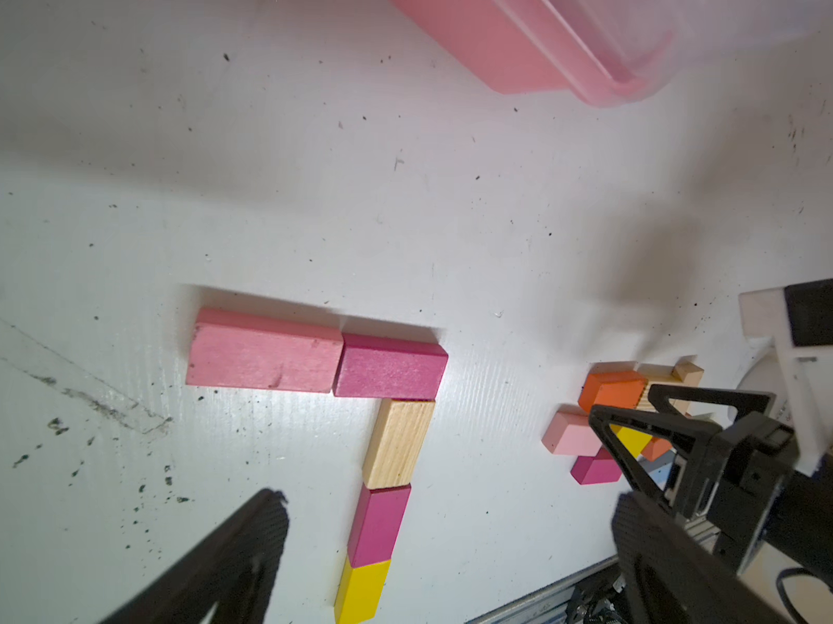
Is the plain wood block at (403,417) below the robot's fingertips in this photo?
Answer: No.
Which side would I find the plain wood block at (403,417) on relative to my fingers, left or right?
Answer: Left, that's it.
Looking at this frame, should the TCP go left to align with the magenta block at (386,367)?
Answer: Yes
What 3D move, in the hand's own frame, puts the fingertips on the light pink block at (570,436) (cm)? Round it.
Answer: The gripper should go 10 centimeters right, 13 centimeters down and 15 centimeters forward.
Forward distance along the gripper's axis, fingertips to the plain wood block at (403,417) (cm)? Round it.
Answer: 10 centimeters from the fingertips.
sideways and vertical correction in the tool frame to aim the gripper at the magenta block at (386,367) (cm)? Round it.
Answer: The alignment correction needed for the magenta block at (386,367) in the gripper's own frame is 4 centimeters left and 2 centimeters down.
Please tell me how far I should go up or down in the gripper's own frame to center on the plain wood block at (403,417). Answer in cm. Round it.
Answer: The gripper should go 6 centimeters down.
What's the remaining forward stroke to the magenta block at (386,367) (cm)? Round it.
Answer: 9 centimeters from the fingertips.
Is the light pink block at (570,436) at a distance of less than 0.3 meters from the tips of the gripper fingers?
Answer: Yes
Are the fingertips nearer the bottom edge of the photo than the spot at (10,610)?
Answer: No.
